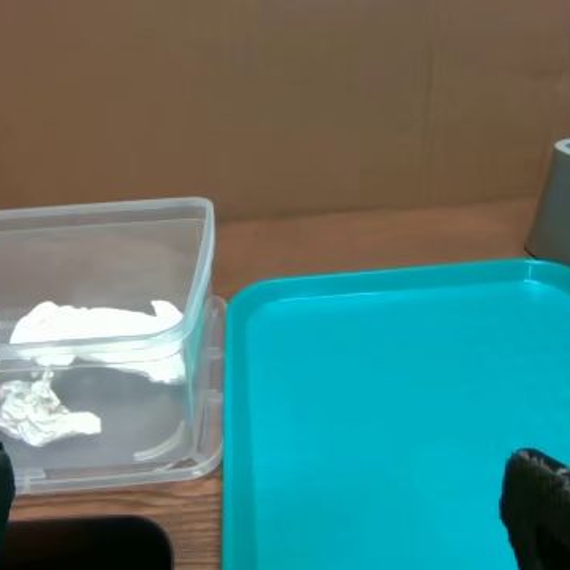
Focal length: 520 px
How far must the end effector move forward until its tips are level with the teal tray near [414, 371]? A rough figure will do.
9 in
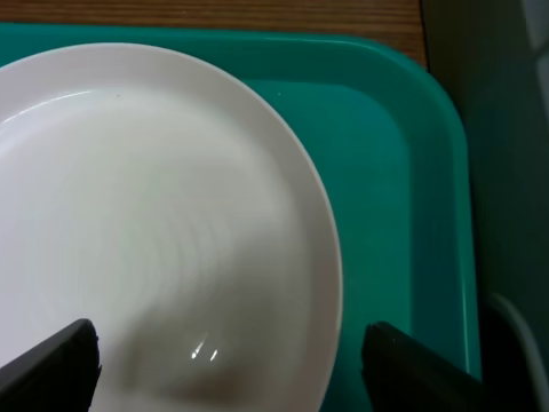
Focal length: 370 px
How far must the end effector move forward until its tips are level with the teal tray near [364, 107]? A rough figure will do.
4 in
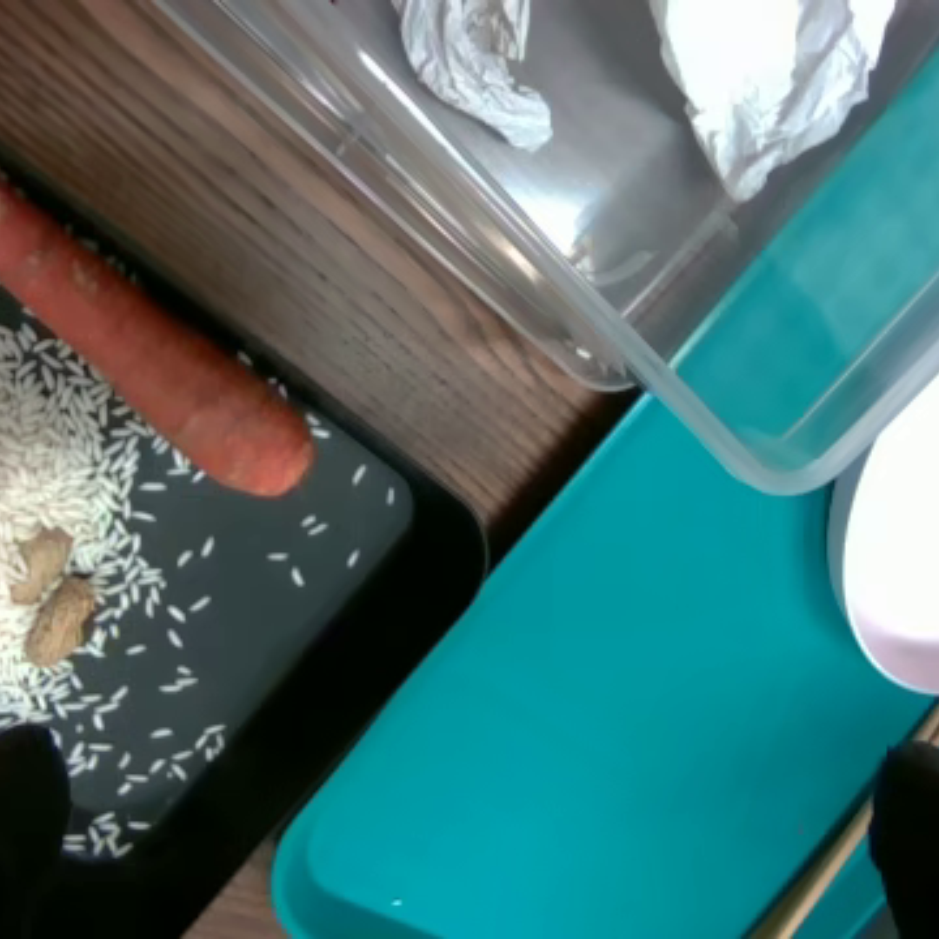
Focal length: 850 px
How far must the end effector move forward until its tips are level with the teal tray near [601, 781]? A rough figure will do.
7 in
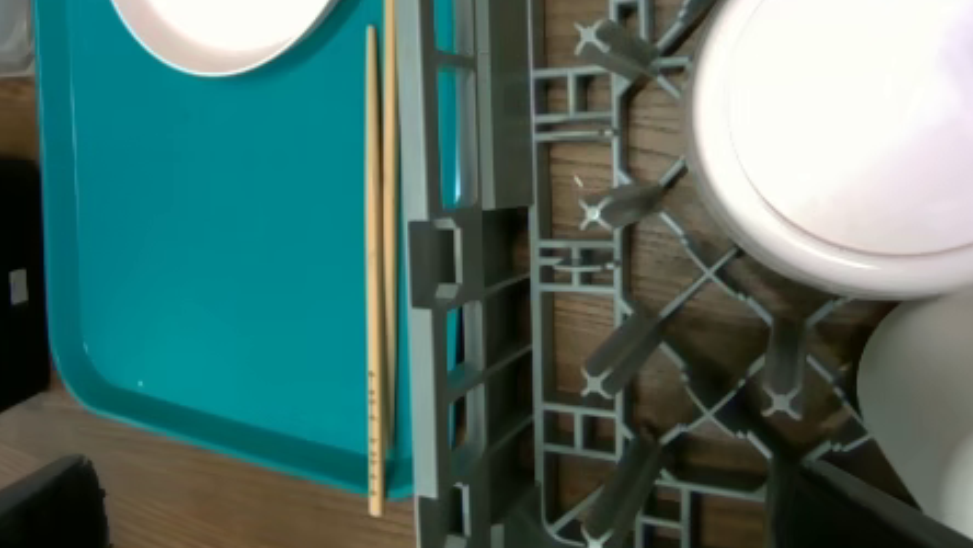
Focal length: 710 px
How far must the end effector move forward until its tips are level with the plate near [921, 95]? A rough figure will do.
4 in
